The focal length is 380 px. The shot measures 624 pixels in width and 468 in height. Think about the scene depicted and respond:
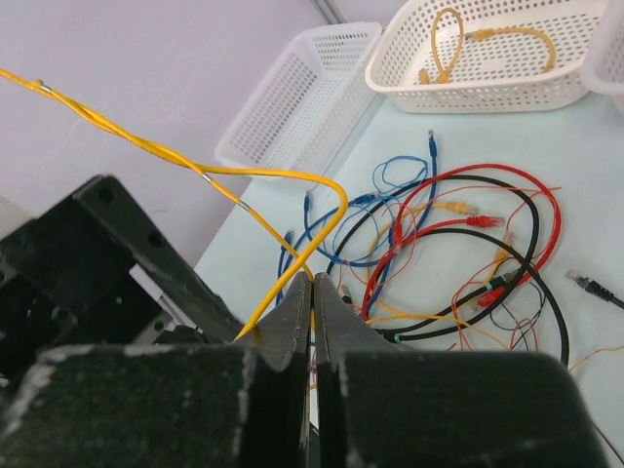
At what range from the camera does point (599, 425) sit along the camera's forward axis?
340 mm

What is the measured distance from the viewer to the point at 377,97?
729 mm

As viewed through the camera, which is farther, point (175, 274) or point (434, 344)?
point (434, 344)

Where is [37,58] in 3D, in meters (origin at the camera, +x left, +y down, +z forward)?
(0.447, -0.286, 0.604)

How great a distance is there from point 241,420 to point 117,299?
0.693 ft

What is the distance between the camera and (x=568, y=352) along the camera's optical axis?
1.122 feet

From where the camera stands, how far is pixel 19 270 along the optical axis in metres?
0.181

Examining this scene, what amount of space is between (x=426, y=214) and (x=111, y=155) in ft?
1.904

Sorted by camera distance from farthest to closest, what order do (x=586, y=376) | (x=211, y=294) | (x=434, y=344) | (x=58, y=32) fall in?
1. (x=58, y=32)
2. (x=434, y=344)
3. (x=586, y=376)
4. (x=211, y=294)

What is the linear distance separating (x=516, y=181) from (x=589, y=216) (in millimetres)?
97

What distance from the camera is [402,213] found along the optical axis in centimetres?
57.1

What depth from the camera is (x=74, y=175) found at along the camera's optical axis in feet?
2.241

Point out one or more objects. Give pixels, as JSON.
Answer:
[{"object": "yellow cable", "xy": [283, 175]}]

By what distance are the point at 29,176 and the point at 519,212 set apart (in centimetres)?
76.5

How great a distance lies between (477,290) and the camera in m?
0.447

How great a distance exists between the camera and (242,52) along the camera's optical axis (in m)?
0.808

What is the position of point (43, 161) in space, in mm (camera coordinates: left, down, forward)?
(469, -129, 648)

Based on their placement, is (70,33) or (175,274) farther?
(70,33)
